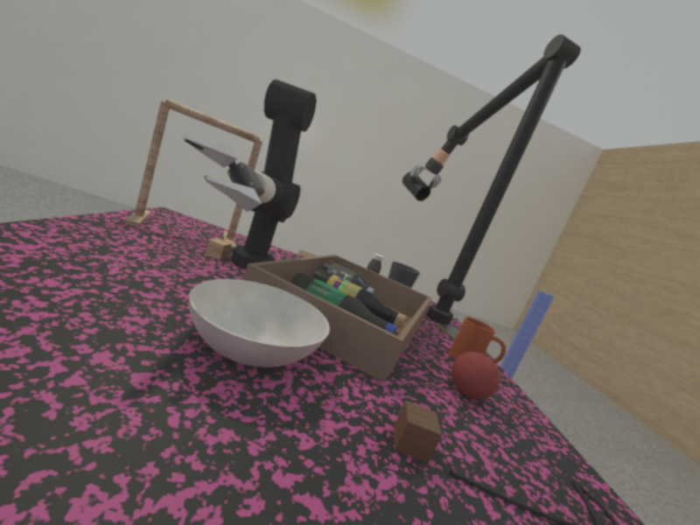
Estimate the extra distance from the camera to the block at x=218, y=248 compared with the bowl at x=256, y=322.
[1] 25.1cm
[2] 17.4cm
Answer:
1
Camera distance of the spot at pixel x=337, y=287?
[1] 146.8cm
[2] 75.2cm
[3] 286.4cm
[4] 38.6cm
Answer:
2
distance from camera to the mug at x=475, y=339?
[1] 32.7cm
[2] 70.5cm
Answer:
2
Please report the distance between the lens and the spot at pixel x=225, y=126.
[1] 321.2cm
[2] 620.8cm
[3] 166.2cm
[4] 86.0cm
Answer:
4
how far apart the block at x=218, y=248 and the mug at x=475, y=339
[1] 41.9cm
[2] 61.5cm
Answer:
2
Order the spot at pixel x=453, y=321 and the spot at pixel x=226, y=338 by distance to the camera: which is closest?
[1] the spot at pixel x=453, y=321
[2] the spot at pixel x=226, y=338
Answer:
2
How much distance separates the camera from the spot at pixel x=530, y=479?
[1] 42.0cm
[2] 29.7cm
Answer:
1
